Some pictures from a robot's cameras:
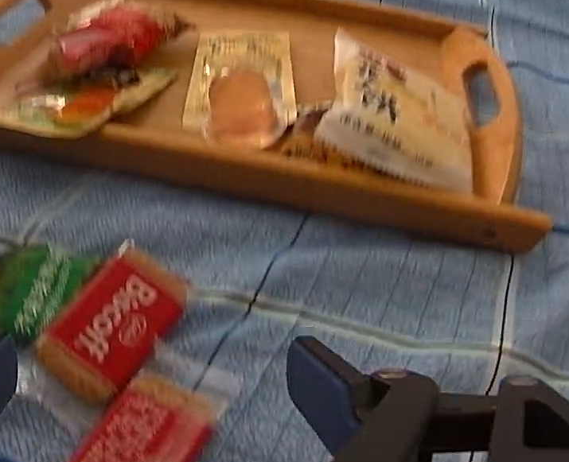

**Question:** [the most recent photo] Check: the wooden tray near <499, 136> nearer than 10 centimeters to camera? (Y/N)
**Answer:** N.

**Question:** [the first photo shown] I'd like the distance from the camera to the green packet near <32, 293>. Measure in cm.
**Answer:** 22

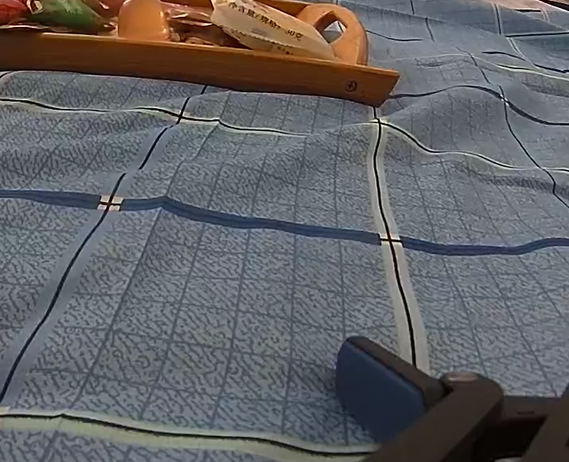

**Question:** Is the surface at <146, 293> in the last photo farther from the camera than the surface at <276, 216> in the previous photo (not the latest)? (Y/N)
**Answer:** N.

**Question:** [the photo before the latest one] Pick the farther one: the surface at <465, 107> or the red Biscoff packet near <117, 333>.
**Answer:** surface at <465, 107>

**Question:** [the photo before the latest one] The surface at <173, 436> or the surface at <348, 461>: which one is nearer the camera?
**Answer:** surface at <348, 461>

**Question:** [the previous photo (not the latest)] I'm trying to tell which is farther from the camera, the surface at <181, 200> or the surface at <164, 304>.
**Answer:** surface at <181, 200>

